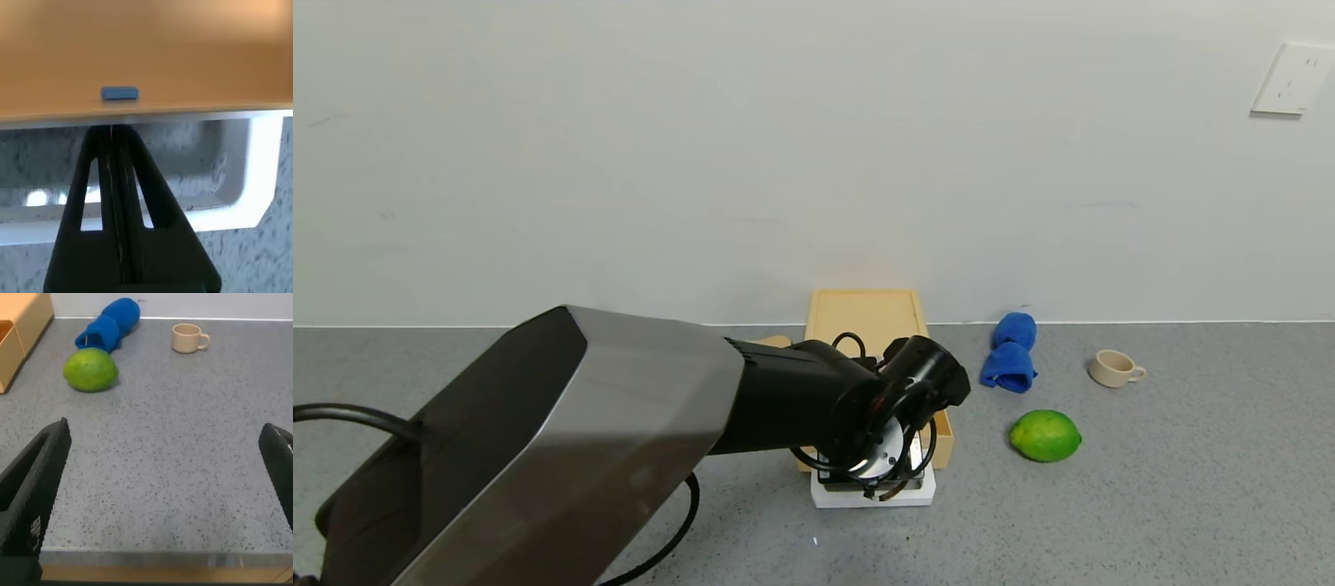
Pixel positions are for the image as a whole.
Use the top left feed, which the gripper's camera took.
Q: distance between pixel 12,176 and pixel 286,157 in cm?
15.7 centimeters
Give me the depth of pixel 286,157. Use cm.
19.6 centimeters
What distance separates pixel 69,38 from the camera in cm?
12.8 centimeters
If I drew a straight line from pixel 184,134 to pixel 69,38, how long would it be in cm?
8.2 centimeters
Is pixel 184,134 nearer to the camera than pixel 115,93, or the other way round?
pixel 115,93
Work out how far pixel 115,93 is from pixel 58,188. Use cm.
7.2 centimeters
Tell me the distance from the camera to pixel 12,176. Use cm.
15.4 centimeters
